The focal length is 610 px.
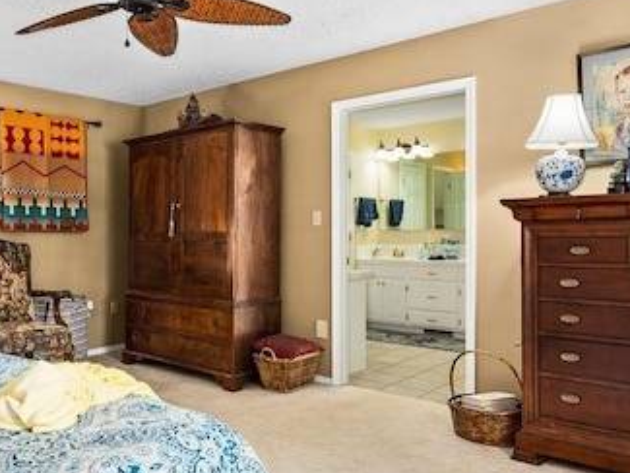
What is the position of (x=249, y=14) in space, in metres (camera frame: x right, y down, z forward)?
(-0.30, -0.97, 2.64)

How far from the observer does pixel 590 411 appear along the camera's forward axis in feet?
10.3

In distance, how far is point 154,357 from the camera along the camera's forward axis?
16.5 feet

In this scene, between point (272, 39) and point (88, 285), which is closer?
point (272, 39)

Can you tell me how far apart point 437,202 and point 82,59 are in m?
5.09

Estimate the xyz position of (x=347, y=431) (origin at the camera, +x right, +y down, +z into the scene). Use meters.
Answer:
(0.17, 1.14, 3.64)

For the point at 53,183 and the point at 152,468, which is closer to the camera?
the point at 152,468

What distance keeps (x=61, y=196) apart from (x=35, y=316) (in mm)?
1179

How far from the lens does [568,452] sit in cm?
316

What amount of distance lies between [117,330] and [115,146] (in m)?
1.80

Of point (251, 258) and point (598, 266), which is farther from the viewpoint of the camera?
point (251, 258)

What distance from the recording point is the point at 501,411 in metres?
3.47

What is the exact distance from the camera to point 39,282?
5025 mm

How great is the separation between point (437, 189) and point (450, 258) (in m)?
0.98

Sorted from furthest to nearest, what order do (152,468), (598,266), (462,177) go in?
(462,177)
(598,266)
(152,468)

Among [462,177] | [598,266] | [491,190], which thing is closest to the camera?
[598,266]

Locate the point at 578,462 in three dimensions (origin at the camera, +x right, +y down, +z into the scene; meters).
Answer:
(1.23, 1.08, 3.16)

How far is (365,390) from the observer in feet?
15.1

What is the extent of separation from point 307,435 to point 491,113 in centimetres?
226

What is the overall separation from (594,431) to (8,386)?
2.66 meters

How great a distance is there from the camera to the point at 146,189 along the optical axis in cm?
510

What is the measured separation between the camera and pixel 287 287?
496 centimetres

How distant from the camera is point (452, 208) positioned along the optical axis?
8.03 m
